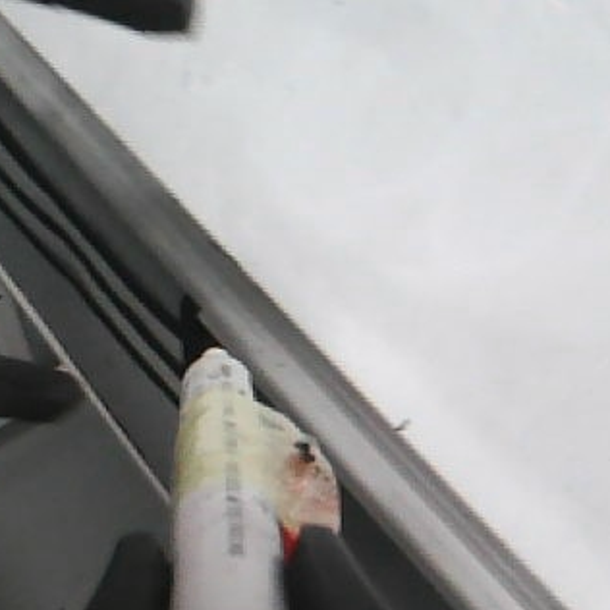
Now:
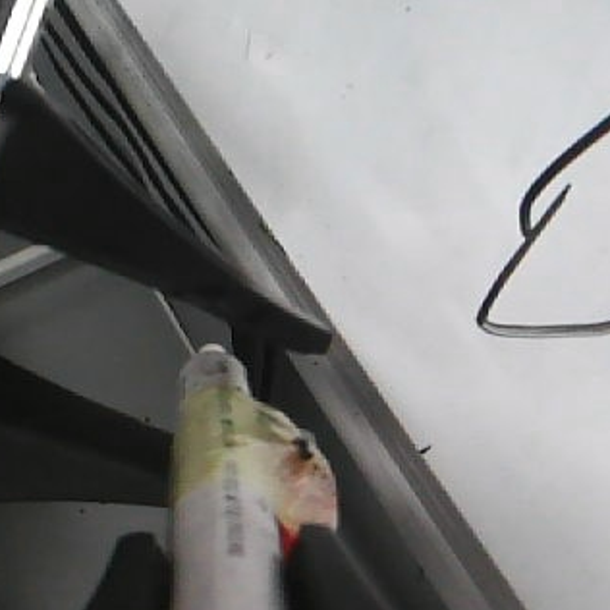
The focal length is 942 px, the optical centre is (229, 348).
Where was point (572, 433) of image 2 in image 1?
[550, 366]
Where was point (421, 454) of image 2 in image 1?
[399, 431]
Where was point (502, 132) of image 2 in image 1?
[440, 91]
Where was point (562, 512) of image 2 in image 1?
[552, 452]
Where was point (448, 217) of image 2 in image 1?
[398, 185]
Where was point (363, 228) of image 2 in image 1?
[315, 219]
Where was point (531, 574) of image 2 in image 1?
[530, 529]
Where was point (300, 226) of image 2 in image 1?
[251, 235]
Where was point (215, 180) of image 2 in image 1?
[162, 211]
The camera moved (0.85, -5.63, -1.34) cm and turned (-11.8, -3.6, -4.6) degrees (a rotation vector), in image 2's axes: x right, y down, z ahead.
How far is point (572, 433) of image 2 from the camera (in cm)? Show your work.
Same point in image 1: (550, 366)
Lens distortion: small
Without the rotation = (550, 366) rotated by (11.8, 3.6, 4.6) degrees = (628, 198)
Disparity in y = 198 − 433 = -235 px
Pixels from centre = 198 − 348 = -150 px
Depth = (focal length × move down − pixels from centre × move ahead) ÷ disparity = (942 × (-5.63) − (-150) × (-1.34)) ÷ (-235) = (-5303.46 − 201) ÷ (-235) = -5504.46 ÷ (-235) = 23.4 cm
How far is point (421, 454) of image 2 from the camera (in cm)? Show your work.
Same point in image 1: (399, 431)
Lens distortion: small
Without the rotation = (399, 431) rotated by (11.8, 3.6, 4.6) degrees = (462, 252)
Disparity in y = 252 − 454 = -202 px
Pixels from centre = 252 − 348 = -96 px
Depth = (focal length × move down − pixels from centre × move ahead) ÷ disparity = (942 × (-5.63) − (-96) × (-1.34)) ÷ (-202) = (-5303.46 − 128.64) ÷ (-202) = -5432.1 ÷ (-202) = 26.9 cm
